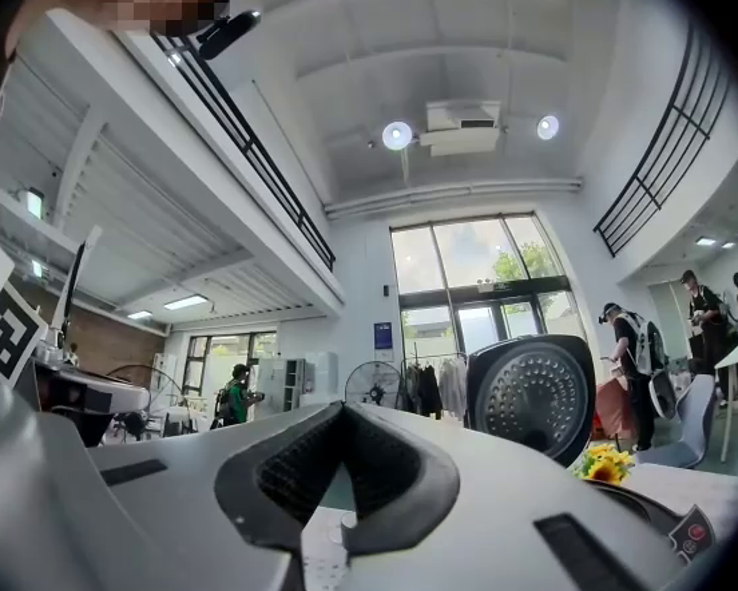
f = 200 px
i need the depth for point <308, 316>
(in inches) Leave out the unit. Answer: 142.2
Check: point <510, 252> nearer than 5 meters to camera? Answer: Yes.
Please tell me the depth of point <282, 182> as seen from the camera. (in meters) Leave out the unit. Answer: 2.410
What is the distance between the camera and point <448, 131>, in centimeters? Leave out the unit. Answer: 306.3
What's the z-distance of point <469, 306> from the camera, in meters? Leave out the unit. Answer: 3.450
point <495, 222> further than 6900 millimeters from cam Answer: No.
